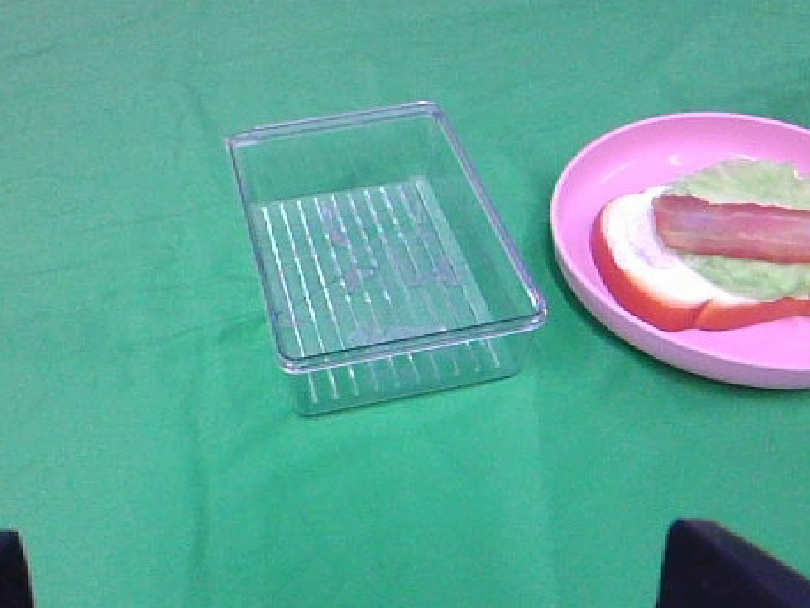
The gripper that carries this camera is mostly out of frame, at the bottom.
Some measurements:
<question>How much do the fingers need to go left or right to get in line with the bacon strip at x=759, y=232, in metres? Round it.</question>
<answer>0.23 m to the right</answer>
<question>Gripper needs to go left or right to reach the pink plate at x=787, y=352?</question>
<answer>right</answer>
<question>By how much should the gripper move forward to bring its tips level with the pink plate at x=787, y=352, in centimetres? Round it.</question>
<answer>32 cm</answer>
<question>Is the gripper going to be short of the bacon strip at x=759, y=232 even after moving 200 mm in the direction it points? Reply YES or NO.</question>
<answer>YES</answer>
